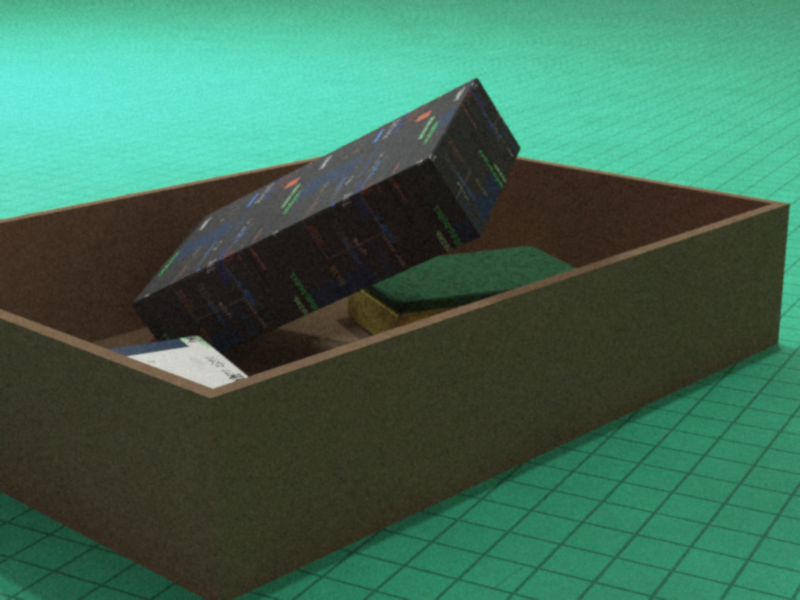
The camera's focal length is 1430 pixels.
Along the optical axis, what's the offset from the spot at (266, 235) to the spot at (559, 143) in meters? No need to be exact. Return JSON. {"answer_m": 0.63}
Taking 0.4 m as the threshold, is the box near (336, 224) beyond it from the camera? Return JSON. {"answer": true}
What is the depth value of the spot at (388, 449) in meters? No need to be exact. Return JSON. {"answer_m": 0.53}
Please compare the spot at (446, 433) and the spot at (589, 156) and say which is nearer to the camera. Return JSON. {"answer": "spot at (446, 433)"}
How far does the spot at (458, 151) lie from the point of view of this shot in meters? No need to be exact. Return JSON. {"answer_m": 0.63}
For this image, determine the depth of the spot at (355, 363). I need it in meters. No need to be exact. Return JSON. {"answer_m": 0.51}
